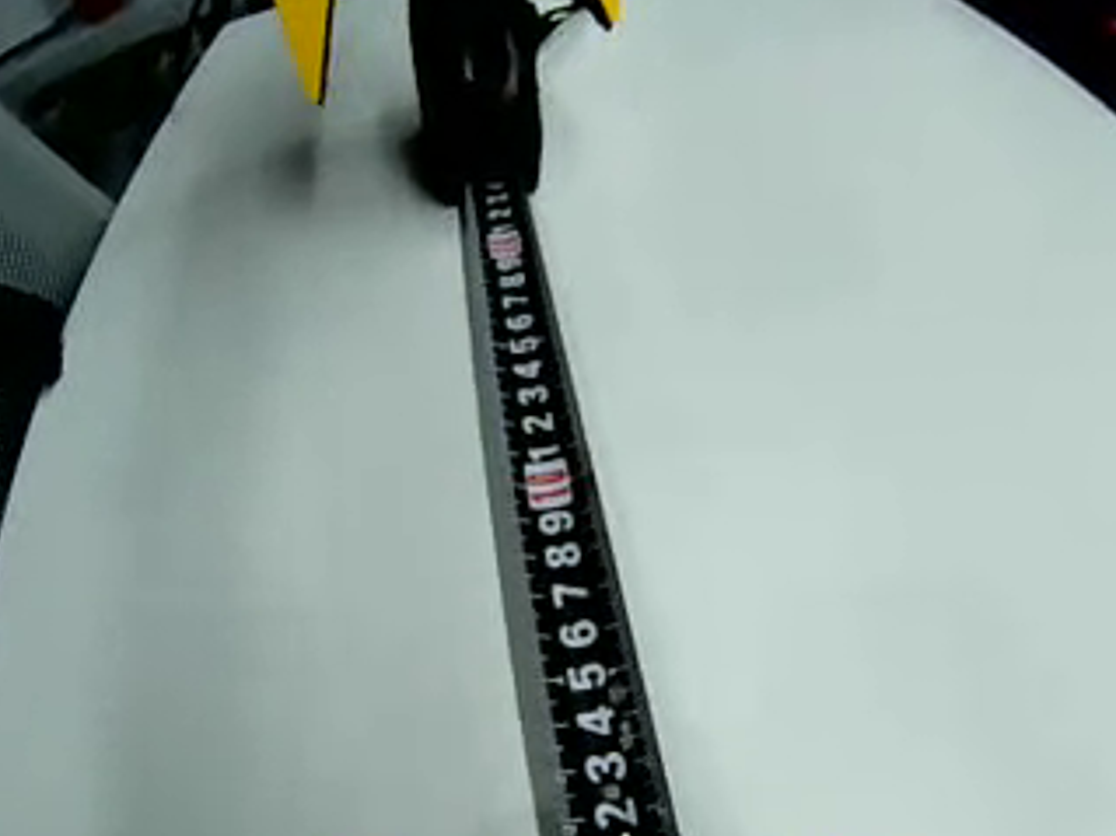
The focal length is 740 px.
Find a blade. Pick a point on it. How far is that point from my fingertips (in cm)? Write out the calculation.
Where the fingertips would meet: at (618, 832), depth ≈ 12.5 cm
Blade: at (564, 617), depth ≈ 16.8 cm
Ahead = object depth − fingertip depth = 16.8 − 12.5 = 4.3 cm
Right of the fingertips ≈ -1.1 cm
Down from the fingertips ≈ -3.4 cm
Total distance = √(ahead² + right² + down²) = √(4.3² + (-1.1)² + (-3.4)²) = 5.6 cm
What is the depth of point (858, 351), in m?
0.217
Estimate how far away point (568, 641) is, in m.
0.164
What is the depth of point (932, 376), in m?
0.211
